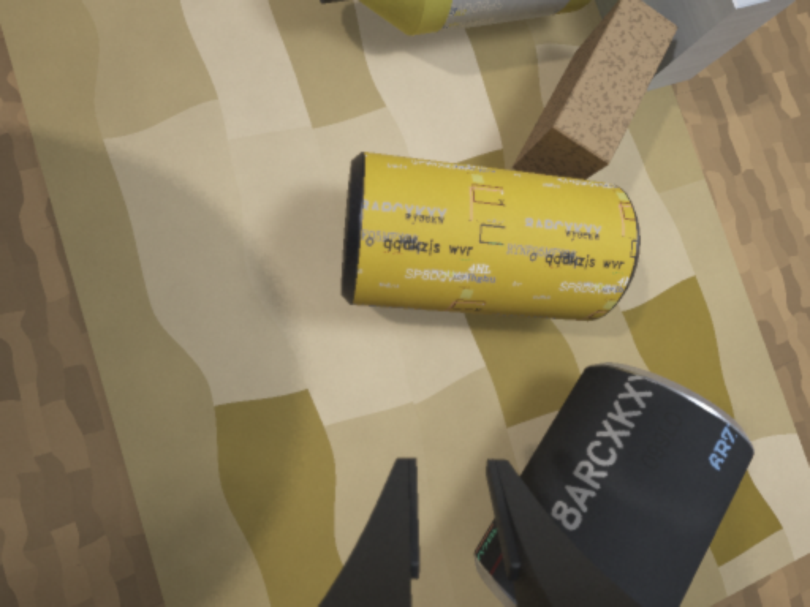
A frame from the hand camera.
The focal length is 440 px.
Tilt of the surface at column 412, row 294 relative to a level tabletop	63°
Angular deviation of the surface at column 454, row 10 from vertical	4°
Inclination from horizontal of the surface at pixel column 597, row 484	47°
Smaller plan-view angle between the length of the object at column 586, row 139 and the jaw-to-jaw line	62°
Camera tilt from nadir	12°
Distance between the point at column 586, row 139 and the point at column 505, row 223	3 in
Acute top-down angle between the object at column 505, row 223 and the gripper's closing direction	2°
